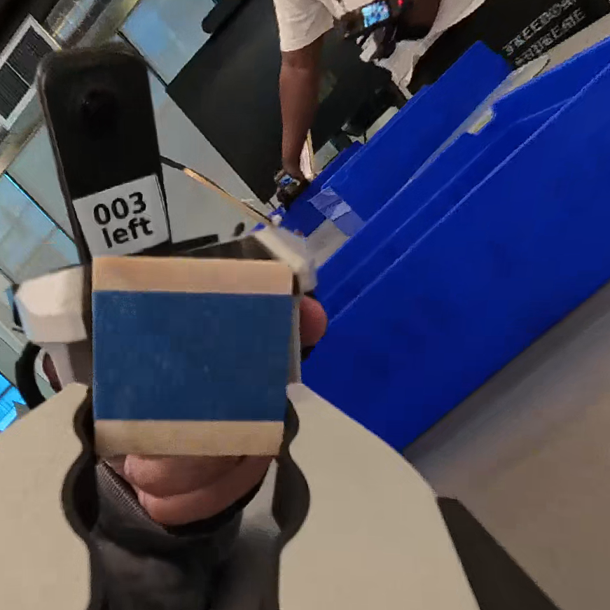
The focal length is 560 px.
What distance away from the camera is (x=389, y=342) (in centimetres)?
37.1

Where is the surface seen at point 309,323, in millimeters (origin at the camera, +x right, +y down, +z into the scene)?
(0, 8, 194)

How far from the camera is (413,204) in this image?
0.576 meters

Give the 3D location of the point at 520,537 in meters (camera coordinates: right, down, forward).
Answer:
(0.093, 0.105, 0.254)

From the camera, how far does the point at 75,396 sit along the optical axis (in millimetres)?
110

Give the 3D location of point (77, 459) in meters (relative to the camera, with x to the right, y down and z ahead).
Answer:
(-0.040, 0.027, 0.091)

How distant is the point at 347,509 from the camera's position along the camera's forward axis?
8.8cm

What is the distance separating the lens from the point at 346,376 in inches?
14.48

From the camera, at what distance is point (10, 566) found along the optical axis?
0.216 feet

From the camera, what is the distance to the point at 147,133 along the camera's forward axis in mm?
252

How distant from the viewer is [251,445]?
0.111m

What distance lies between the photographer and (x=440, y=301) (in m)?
0.374
